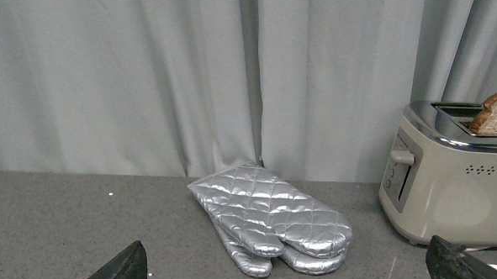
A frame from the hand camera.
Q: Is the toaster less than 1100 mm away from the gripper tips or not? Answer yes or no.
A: Yes
